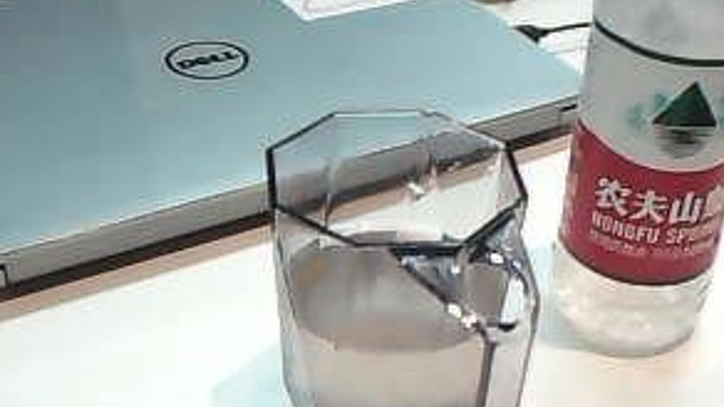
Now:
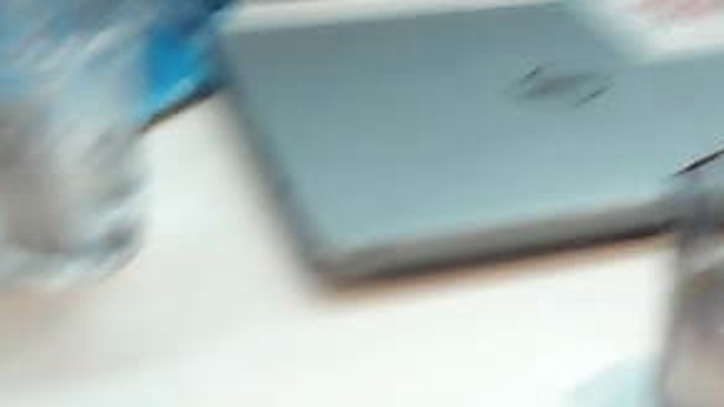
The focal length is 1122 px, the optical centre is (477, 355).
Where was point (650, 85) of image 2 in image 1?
[298, 53]
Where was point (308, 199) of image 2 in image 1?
out of view
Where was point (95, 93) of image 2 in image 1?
out of view
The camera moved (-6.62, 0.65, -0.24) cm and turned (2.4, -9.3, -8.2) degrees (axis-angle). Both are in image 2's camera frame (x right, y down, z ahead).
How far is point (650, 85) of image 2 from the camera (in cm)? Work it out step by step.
Match in image 1: (298, 53)
Lens distortion: small
With the camera's turn undone = (298, 53) rotated by (-2.4, 9.3, 8.2) degrees = (522, 96)
Parallax in x = 522 − 650 = -128 px
Pixels from centre = 522 − 477 = 45 px
Depth = (focal length × move right − pixels from centre × move ahead) ÷ parallax = (1122 × (-6.62) − 45 × (-0.24)) ÷ (-128) = (-7427.64 − (-10.8)) ÷ (-128) = -7416.84 ÷ (-128) = 57.9 cm
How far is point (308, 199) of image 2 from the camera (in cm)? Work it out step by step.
Match in image 1: out of view, so can't triangulate
Depth by eye ≈ 47.3 cm
